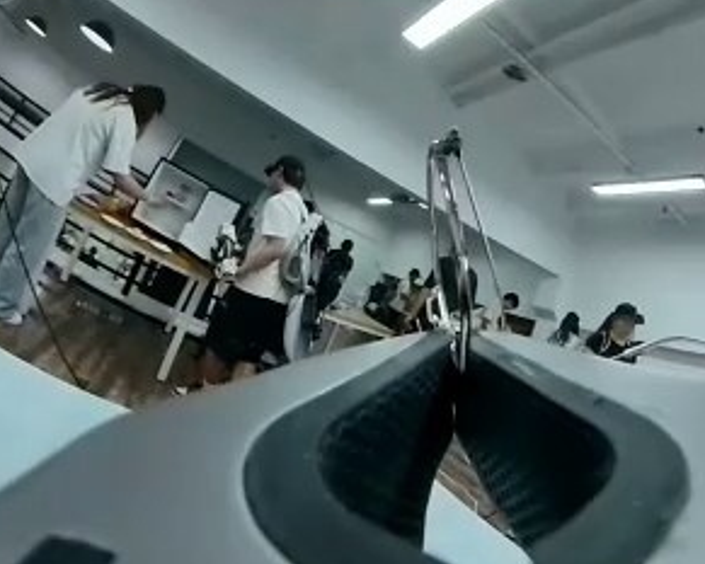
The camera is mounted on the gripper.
Could you estimate how far the surface at [558, 61] is from the camera, in metres?
2.29
Estimate the camera's range to the surface at [539, 236]. Use metres.
4.25
Which is more close to camera, the surface at [570, 279] or the surface at [631, 219]?
surface at [631, 219]
Estimate the distance that separates the surface at [539, 236] and the surface at [631, 219]. Use metres.
1.25
What depth would a depth sensor at the camera report for the surface at [592, 105], in metres?
2.63
distance camera the surface at [388, 173]
Use metres.
3.48
Find the distance between the surface at [580, 248] and the camera. Use metres.
4.40
